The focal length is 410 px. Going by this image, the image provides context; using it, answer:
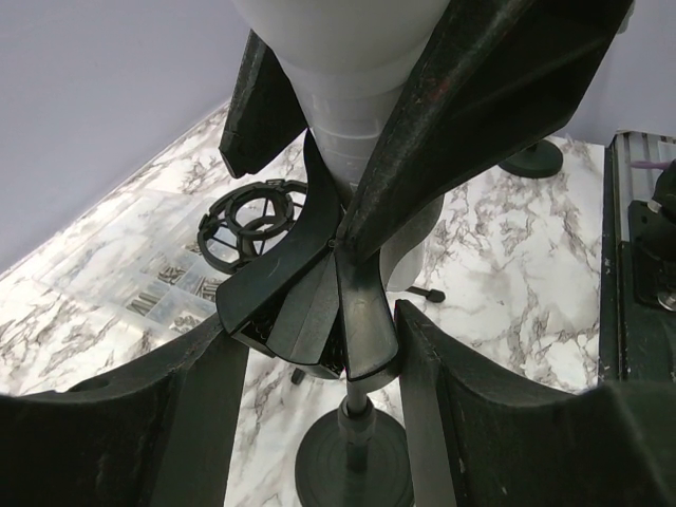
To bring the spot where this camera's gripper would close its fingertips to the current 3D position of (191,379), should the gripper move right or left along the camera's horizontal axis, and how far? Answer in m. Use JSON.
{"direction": "left", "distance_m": 0.026}

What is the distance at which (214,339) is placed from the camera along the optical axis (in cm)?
10.6

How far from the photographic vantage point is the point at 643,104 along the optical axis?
68.7 cm

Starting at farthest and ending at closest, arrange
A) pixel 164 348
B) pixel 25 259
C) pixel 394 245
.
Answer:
pixel 25 259
pixel 394 245
pixel 164 348

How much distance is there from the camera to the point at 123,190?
65.3 centimetres

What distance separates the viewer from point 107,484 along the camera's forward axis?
0.062 meters

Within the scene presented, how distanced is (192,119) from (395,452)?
0.693 m

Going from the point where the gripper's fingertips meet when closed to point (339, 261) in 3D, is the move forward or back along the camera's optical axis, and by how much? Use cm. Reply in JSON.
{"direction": "back", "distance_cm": 3.2}

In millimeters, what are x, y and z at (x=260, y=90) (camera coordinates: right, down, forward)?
(-20, -41, 102)

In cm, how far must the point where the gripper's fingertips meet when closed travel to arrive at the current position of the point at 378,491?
26.5

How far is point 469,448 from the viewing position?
6.1cm

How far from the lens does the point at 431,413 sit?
0.087 m

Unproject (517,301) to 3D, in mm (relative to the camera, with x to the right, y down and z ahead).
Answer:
(209, 51, 488)

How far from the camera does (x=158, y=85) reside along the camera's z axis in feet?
2.272

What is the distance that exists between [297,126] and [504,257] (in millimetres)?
476

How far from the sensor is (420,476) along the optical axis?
100 mm

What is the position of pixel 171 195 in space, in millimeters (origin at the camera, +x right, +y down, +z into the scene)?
(-262, -97, 639)

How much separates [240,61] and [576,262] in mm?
749

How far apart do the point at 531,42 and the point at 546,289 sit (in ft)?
1.511

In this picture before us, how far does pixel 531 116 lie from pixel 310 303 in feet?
0.265

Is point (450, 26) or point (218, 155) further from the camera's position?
point (218, 155)

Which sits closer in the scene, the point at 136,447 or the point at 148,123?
the point at 136,447

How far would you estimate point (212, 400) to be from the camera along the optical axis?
10.4 centimetres

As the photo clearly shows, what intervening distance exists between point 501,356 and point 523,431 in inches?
16.93

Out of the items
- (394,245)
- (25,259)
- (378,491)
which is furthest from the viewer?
(25,259)

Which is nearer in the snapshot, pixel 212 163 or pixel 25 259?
pixel 25 259

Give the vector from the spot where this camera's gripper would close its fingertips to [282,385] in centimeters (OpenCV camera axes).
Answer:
(-5.3, 11.1, 27.4)
